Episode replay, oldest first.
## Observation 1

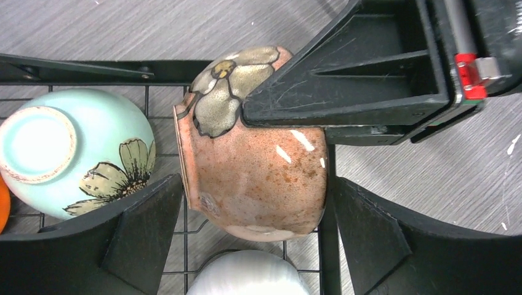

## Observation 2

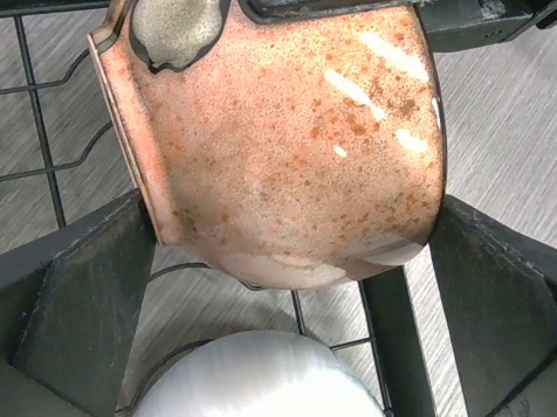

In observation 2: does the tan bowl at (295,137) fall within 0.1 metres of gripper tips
Yes

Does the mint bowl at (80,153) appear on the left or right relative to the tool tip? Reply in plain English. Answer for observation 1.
Left.

